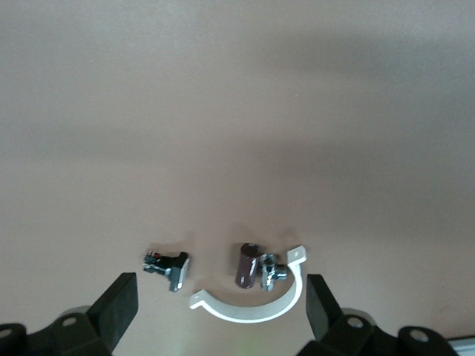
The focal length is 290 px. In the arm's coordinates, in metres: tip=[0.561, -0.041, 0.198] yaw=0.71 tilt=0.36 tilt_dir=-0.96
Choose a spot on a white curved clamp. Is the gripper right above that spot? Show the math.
White curved clamp: pixel (252, 310)
Spot straight below the gripper: (236, 159)
Gap right in the picture ~ 0.020 m
Gap up in the picture ~ -0.264 m
Picture right, in the arm's axes = (cos(yaw), sin(yaw)) = (cos(0.71), sin(0.71)) = (0.758, 0.652)
Picture up, in the arm's axes = (-sin(yaw), cos(yaw)) = (-0.652, 0.758)
Move = gap right * picture right + gap up * picture up = 0.020 * (0.758, 0.652) + (-0.264) * (-0.652, 0.758) = (0.187, -0.187) m
Target = tip + move = (0.561, -0.041) + (0.187, -0.187) = (0.748, -0.228) m
Distance to move = sqrt(0.187**2 + (-0.187)**2) = 0.264 m
Lined up (within 0.02 m)? 0.264 >= 0.02, so no
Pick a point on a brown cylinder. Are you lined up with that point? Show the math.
Brown cylinder: pixel (246, 264)
Spot straight below the gripper: (236, 159)
Gap right in the picture ~ 0.012 m
Gap up in the picture ~ -0.146 m
Picture right, in the arm's axes = (cos(yaw), sin(yaw)) = (cos(0.71), sin(0.71)) = (0.758, 0.652)
Picture up, in the arm's axes = (-sin(yaw), cos(yaw)) = (-0.652, 0.758)
Move = gap right * picture right + gap up * picture up = 0.012 * (0.758, 0.652) + (-0.146) * (-0.652, 0.758) = (0.104, -0.103) m
Target = tip + move = (0.561, -0.041) + (0.104, -0.103) = (0.665, -0.144) m
Distance to move = sqrt(0.104**2 + (-0.103)**2) = 0.146 m
Lined up (within 0.02 m)? 0.146 >= 0.02, so no
